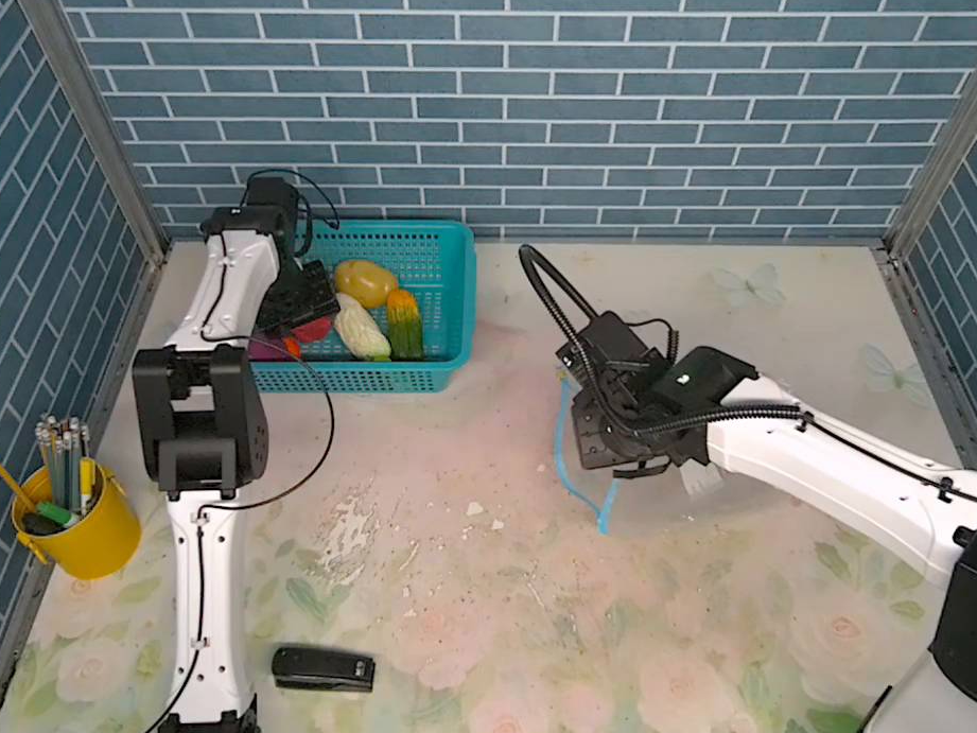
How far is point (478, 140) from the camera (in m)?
1.118
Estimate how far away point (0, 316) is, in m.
0.879
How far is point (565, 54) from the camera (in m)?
1.013
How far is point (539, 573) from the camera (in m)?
0.900
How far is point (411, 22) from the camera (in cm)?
98.7
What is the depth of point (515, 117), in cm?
109.3
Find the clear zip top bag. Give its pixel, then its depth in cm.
(617, 498), 81.4 cm
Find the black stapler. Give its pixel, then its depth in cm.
(296, 667), 79.9 cm
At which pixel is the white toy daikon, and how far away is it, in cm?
(362, 337), 106.4 cm
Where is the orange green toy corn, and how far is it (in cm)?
(402, 317), 107.4 cm
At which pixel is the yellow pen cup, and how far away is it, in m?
(97, 546), 0.835 m
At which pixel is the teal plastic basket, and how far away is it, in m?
(436, 261), 1.144 m
